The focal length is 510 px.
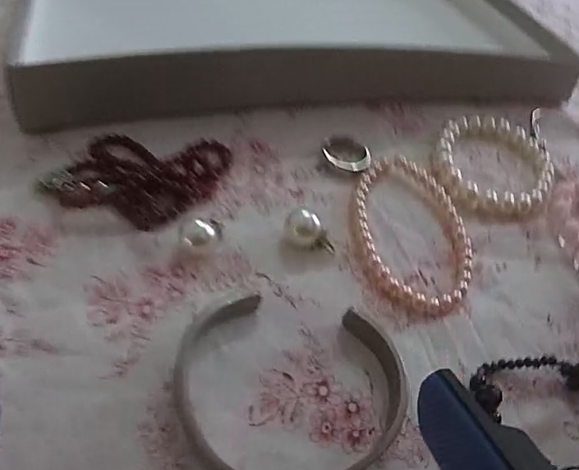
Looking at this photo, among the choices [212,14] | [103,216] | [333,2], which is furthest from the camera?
[333,2]

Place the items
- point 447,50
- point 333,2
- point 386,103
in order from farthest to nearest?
point 333,2
point 386,103
point 447,50

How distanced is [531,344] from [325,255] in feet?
0.277

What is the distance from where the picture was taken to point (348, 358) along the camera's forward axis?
0.153m

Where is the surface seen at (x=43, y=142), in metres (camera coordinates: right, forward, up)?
(-0.104, 0.195, 0.040)

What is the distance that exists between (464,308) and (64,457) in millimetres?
139

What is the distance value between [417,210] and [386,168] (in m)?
0.025

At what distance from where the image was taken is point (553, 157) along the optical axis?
25.0 centimetres

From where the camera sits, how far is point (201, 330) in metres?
0.149

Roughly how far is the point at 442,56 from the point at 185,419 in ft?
0.663

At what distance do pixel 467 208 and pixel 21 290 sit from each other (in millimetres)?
178

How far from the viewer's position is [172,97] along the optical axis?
207 mm

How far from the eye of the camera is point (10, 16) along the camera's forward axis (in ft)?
0.891

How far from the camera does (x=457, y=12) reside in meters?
0.362

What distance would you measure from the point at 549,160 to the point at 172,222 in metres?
0.193

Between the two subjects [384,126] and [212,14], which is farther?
[212,14]

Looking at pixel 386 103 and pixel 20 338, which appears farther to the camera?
pixel 386 103

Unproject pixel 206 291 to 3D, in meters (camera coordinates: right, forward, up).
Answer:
(-0.027, 0.161, -0.018)

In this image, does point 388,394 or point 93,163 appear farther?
point 93,163

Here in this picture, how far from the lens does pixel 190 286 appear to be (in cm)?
16.1

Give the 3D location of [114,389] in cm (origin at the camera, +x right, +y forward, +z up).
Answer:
(-4.9, 13.3, -4.4)

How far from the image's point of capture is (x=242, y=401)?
0.138 metres

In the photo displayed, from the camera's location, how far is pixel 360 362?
15.3 cm
